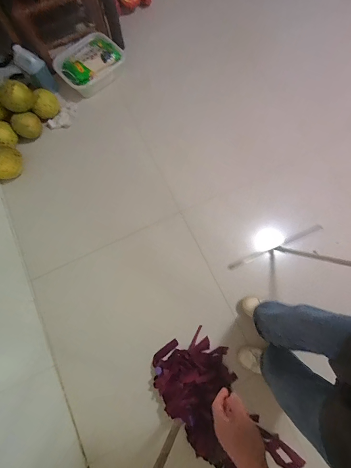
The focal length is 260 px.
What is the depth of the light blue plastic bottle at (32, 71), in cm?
138.3
